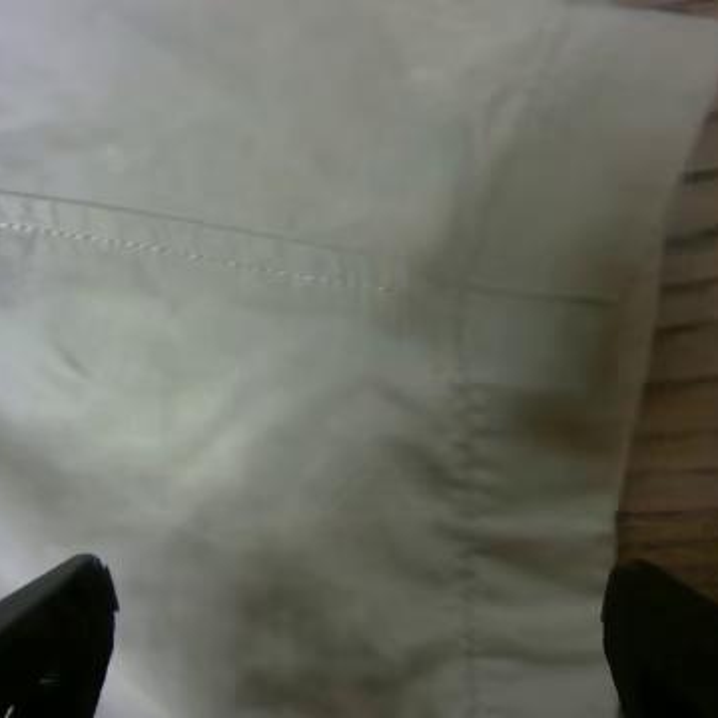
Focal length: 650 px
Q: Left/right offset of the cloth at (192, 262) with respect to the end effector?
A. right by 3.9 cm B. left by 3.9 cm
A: B
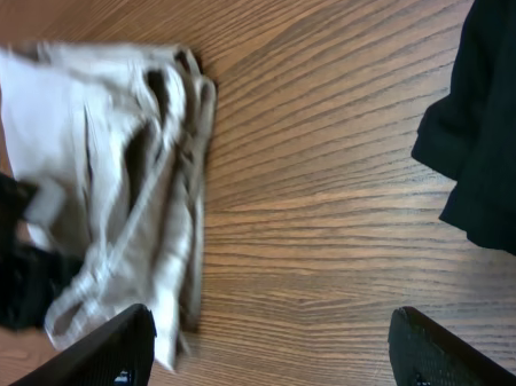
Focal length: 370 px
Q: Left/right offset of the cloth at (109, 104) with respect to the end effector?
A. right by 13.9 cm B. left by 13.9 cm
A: B
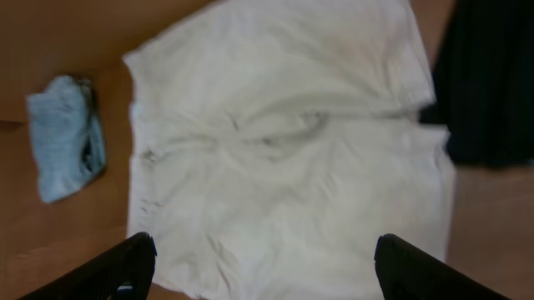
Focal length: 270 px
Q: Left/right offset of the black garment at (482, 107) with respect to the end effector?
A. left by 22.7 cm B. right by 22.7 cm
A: B
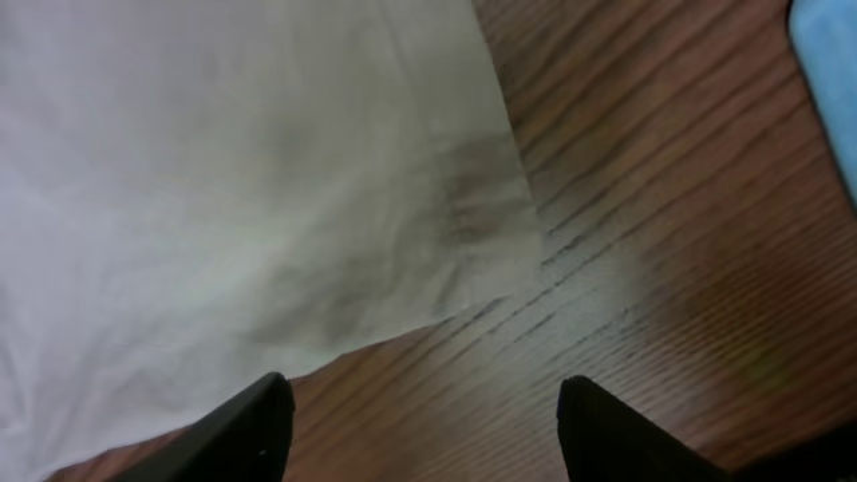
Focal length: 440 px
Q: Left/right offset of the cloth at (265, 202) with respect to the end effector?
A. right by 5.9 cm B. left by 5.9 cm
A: B
